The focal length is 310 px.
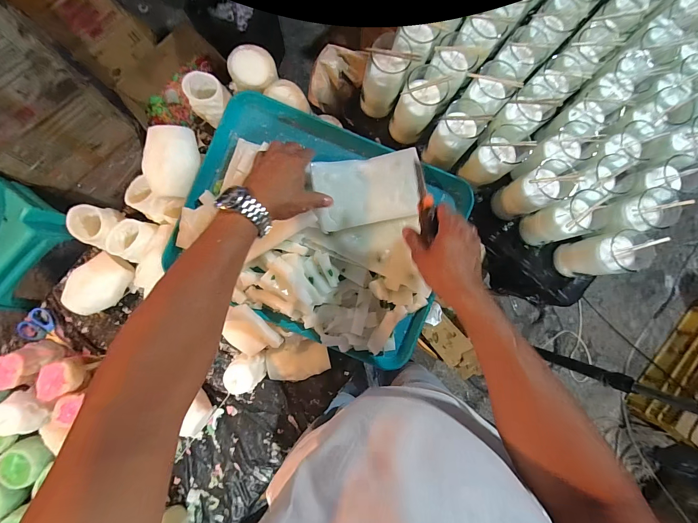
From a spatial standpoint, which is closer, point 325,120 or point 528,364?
point 528,364

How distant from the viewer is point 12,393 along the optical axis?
58.3 centimetres

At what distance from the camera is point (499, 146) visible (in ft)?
1.747

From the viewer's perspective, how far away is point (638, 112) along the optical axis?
1.883 ft

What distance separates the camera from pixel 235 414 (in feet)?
2.101

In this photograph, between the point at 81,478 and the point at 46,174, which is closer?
the point at 81,478

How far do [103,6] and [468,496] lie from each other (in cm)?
154.9

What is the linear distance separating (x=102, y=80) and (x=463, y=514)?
158.3 centimetres

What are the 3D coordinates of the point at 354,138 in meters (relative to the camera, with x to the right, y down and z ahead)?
(0.009, -0.215, 0.541)

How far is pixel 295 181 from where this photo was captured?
16.01 inches

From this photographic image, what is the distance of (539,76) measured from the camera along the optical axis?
1.768ft

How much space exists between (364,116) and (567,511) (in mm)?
662

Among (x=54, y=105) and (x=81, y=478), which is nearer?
(x=81, y=478)

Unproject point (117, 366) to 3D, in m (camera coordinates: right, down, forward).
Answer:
(-0.203, 0.092, 0.271)

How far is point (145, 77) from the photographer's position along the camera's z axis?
4.073 feet

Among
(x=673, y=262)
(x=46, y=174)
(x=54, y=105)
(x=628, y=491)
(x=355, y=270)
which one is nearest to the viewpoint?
(x=628, y=491)

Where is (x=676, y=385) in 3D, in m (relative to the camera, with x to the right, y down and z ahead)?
(1.275, 0.483, 1.209)

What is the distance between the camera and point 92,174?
1.150 meters

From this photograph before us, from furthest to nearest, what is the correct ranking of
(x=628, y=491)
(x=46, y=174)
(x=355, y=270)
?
(x=46, y=174), (x=355, y=270), (x=628, y=491)

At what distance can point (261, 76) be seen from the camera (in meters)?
0.560

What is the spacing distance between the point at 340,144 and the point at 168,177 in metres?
0.292

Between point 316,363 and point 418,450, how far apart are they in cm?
32.7

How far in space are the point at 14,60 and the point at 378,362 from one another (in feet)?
3.734
